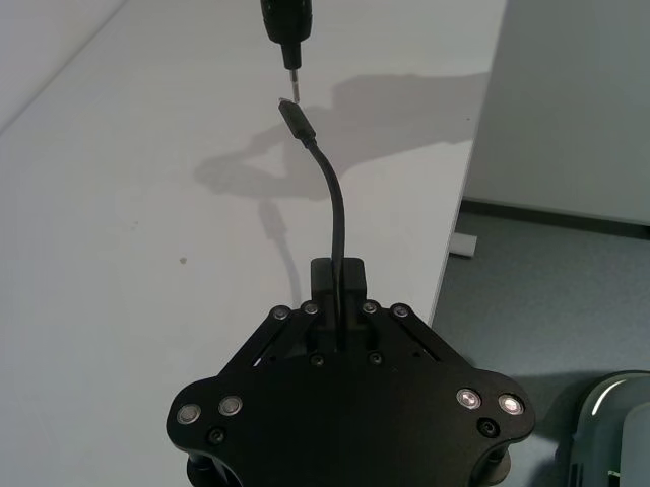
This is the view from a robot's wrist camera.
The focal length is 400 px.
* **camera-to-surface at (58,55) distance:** 0.503 m
